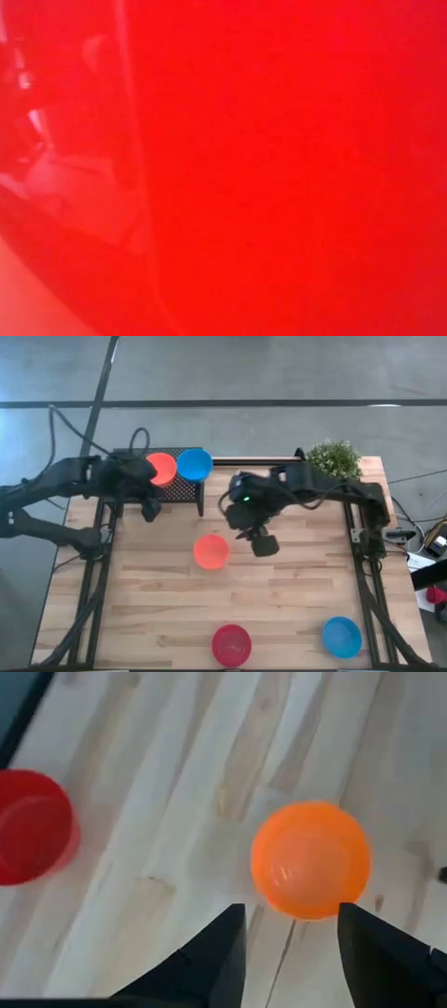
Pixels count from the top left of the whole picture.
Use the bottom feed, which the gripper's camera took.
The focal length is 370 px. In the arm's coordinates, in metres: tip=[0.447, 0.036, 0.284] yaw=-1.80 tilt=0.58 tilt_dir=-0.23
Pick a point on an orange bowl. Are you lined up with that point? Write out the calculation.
Orange bowl: pixel (309, 858)
Where the gripper would land: (274, 937)
Gap right in the picture ≈ 0.038 m
Gap up in the picture ≈ 0.087 m
Picture right, in the arm's axes = (cos(yaw), sin(yaw)) = (cos(-1.80), sin(-1.80)) = (-0.227, -0.974)
Picture up, in the arm's axes = (-sin(yaw), cos(yaw)) = (0.974, -0.227)
Move = gap right × picture right + gap up × picture up = 0.038 × (-0.227, -0.974) + 0.087 × (0.974, -0.227) = (0.076, -0.057) m
New position = tip + move = (0.447, 0.036) + (0.076, -0.057) = (0.523, -0.021) m
Length of the move = √(0.076² + (-0.057)²) = 0.095 m
Lined up (within 0.02 m)? 0.095 ≥ 0.02, so no
